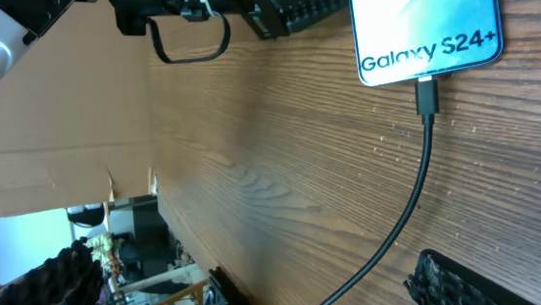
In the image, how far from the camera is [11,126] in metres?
0.644

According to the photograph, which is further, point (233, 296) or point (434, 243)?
point (233, 296)

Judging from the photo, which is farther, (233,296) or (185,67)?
(185,67)

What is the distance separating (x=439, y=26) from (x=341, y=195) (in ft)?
0.508

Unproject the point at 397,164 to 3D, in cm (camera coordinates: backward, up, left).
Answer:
(-23.6, -0.9, -9.3)

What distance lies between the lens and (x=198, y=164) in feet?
1.875

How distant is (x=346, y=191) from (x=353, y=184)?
0.011m

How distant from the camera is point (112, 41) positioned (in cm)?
71.7

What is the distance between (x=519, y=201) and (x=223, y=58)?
368 millimetres

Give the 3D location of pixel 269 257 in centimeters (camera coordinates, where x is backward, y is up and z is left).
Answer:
(-40.6, -13.3, 0.2)

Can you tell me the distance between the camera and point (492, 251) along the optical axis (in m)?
0.192

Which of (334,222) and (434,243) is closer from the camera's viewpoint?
(434,243)

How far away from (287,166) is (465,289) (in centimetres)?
27.7

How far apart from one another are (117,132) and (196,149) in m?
0.303

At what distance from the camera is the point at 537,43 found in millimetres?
161

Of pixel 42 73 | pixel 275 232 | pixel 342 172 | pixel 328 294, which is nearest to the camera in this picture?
pixel 342 172

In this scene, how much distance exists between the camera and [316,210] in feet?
1.047

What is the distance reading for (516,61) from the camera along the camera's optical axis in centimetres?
16.9

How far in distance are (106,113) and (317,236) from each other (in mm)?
625

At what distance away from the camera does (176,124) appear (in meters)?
0.645

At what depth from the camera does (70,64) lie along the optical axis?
680mm

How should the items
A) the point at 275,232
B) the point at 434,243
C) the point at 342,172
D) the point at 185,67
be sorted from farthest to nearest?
the point at 185,67 → the point at 275,232 → the point at 342,172 → the point at 434,243

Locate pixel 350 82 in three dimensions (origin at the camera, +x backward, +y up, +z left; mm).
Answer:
(-263, 57, -66)
